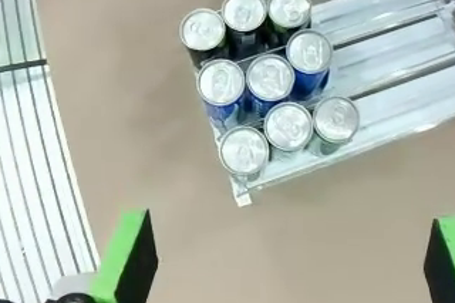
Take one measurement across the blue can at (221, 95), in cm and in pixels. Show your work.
Physical size ≈ 4.8 cm
Edges: (199, 95), (243, 95)
Size in pixels = 243 - 199 = 44 px
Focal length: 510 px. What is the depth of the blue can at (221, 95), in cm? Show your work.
Depth = focal length · physical size / size in pixels = 510 · 4.8 / 44 = 55.6 cm
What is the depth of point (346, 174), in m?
0.663
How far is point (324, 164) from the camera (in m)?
0.663
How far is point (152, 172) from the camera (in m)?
0.657
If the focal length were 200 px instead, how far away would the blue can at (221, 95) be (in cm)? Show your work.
Depth = focal length · physical size / size in pixels = 200 · 4.8 / 44 = 21.8 cm
